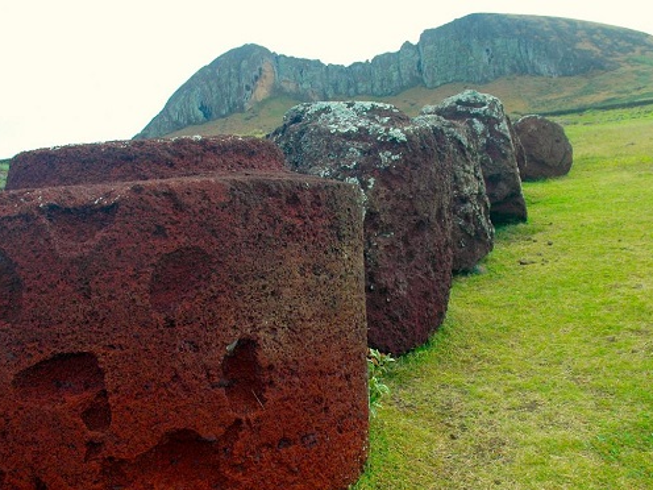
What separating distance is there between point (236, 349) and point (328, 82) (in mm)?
68651

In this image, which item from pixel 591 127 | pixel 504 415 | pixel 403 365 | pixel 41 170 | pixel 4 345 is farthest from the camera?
pixel 591 127

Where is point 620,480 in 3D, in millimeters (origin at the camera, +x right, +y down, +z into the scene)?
(1682, 1343, 4118)

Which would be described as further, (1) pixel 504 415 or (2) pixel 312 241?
(1) pixel 504 415

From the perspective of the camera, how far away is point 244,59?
235ft

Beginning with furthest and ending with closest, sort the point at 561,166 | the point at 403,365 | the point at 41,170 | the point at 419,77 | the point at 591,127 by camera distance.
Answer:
the point at 419,77 > the point at 591,127 > the point at 561,166 > the point at 403,365 > the point at 41,170

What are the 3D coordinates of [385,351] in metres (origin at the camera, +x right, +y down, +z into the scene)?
(0.51, 0.92, 6.25)

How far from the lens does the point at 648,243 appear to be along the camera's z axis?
8.91m

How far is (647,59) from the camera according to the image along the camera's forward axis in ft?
185

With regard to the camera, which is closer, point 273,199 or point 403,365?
point 273,199

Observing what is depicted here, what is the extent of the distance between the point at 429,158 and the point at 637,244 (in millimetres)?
3638

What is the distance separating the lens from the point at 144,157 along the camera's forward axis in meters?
3.85

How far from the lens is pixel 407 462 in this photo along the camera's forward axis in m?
4.37

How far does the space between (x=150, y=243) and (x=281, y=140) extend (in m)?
3.92

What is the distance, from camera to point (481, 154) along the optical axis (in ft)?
35.7

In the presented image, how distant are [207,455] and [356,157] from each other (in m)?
3.61

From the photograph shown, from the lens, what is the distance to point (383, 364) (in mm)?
6054

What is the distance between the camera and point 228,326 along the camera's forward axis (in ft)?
11.3

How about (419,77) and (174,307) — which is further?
(419,77)

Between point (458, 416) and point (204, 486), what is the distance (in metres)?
2.16

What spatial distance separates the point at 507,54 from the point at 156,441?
213 feet

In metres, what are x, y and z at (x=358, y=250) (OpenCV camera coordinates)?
(0.18, 0.03, 4.16)

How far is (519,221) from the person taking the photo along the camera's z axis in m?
11.0
